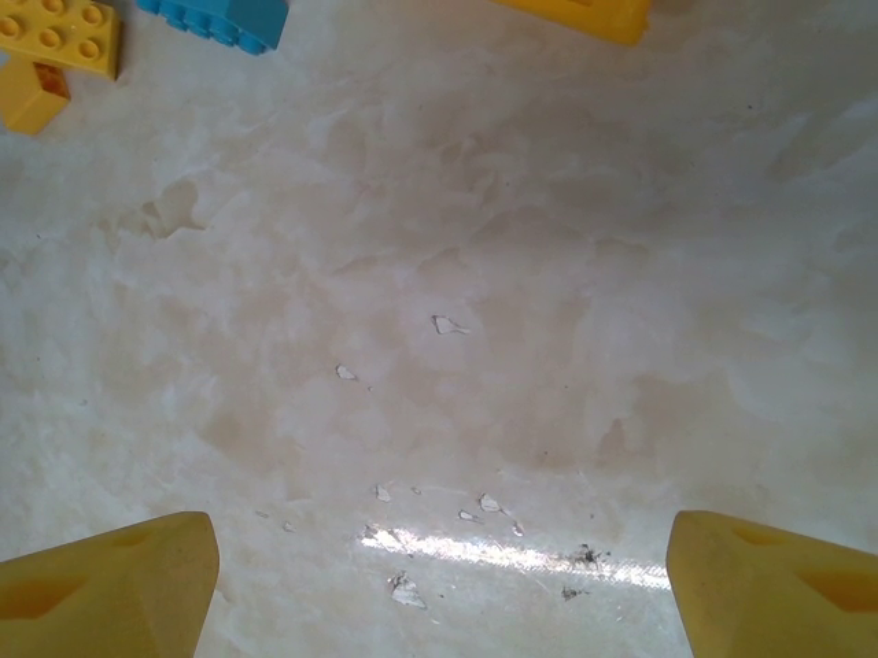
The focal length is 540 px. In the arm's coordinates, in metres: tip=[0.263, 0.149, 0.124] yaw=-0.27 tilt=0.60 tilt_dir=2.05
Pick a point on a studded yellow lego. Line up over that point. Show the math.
Studded yellow lego: at (56, 33)
Where the gripper would land: (572, 423)
Offset right in the image ≈ -0.235 m
Offset up in the image ≈ 0.176 m
Image right, in the arm's axes = (cos(yaw), sin(yaw)) = (cos(-0.27), sin(-0.27)) = (0.964, -0.267)
Image up, in the arm's axes = (-sin(yaw), cos(yaw)) = (0.267, 0.964)
Move = offset right × image right + offset up × image up = -0.235 × (0.964, -0.267) + 0.176 × (0.267, 0.964) = (-0.180, 0.232) m
Target = tip + move = (0.263, 0.149) + (-0.180, 0.232) = (0.083, 0.381) m
Length of the move = √((-0.180)² + 0.232²) = 0.294 m
Lined up to begin with (within 0.02 m)? 0.294 ≥ 0.02, so no
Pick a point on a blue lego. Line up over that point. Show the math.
Blue lego: at (244, 23)
Where the gripper would land: (572, 423)
Offset right in the image ≈ -0.130 m
Offset up in the image ≈ 0.162 m
Image right, in the arm's axes = (cos(yaw), sin(yaw)) = (cos(-0.27), sin(-0.27)) = (0.964, -0.267)
Image up, in the arm's axes = (-sin(yaw), cos(yaw)) = (0.267, 0.964)
Move = offset right × image right + offset up × image up = -0.130 × (0.964, -0.267) + 0.162 × (0.267, 0.964) = (-0.082, 0.191) m
Target = tip + move = (0.263, 0.149) + (-0.082, 0.191) = (0.181, 0.340) m
Length of the move = √((-0.082)² + 0.191²) = 0.208 m
Lined up to begin with (within 0.02 m)? 0.208 ≥ 0.02, so no
